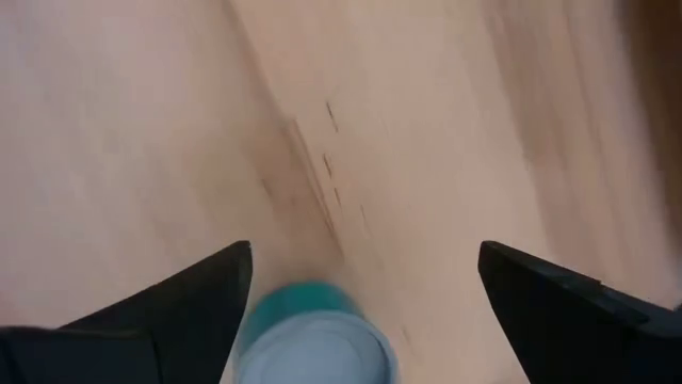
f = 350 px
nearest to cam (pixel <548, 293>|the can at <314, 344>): pixel <548, 293>
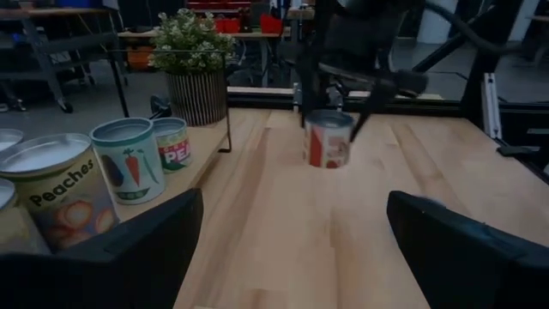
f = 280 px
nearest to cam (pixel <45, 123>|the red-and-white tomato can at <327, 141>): the red-and-white tomato can at <327, 141>
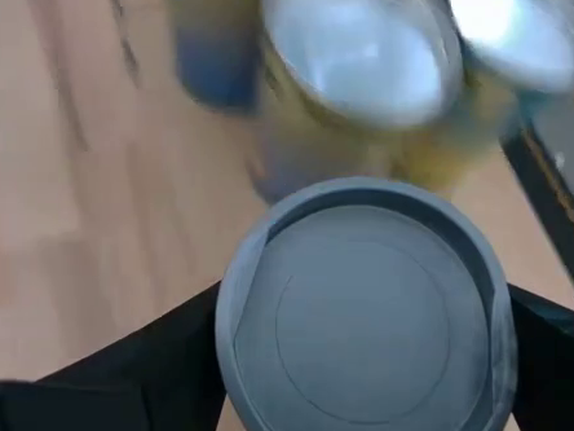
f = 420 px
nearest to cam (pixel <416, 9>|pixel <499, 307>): pixel <499, 307>
